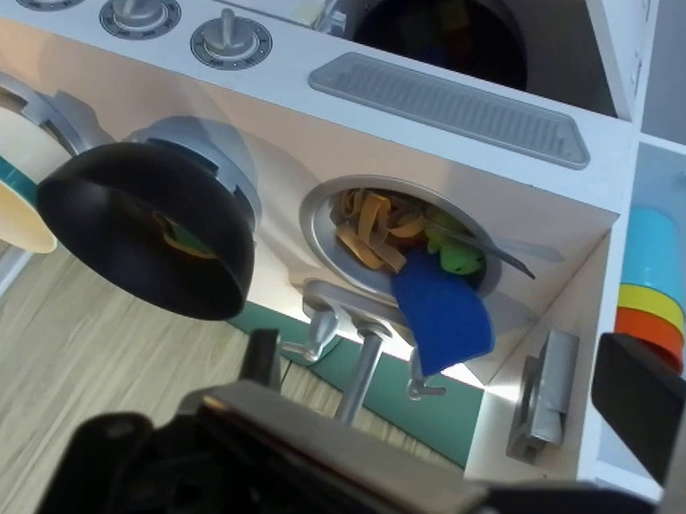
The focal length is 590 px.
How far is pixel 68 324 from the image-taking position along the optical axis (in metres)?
1.52

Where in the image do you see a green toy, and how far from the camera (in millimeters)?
(460, 258), 446 millimeters

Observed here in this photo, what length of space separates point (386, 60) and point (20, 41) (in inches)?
10.64

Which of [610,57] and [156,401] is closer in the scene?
[610,57]

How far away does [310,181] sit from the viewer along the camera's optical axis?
44.1 centimetres

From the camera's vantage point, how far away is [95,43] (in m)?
0.41

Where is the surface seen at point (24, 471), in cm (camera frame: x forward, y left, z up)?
(134.8, 74.5, -50.2)

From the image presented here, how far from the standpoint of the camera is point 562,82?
0.56m

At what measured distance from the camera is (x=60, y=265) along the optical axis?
156.7cm

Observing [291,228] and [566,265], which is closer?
[566,265]

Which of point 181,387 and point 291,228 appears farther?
point 181,387

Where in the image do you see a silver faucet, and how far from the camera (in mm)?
[360, 374], 535 mm

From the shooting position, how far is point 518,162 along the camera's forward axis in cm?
37.7

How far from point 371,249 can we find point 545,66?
0.24 metres

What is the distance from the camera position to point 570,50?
1.813 feet

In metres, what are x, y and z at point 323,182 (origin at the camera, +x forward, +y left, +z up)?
(0.437, 0.014, 0.055)

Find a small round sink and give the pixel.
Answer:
(314, 224)

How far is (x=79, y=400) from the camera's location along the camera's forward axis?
146.1 centimetres

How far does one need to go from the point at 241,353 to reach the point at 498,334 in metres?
1.32
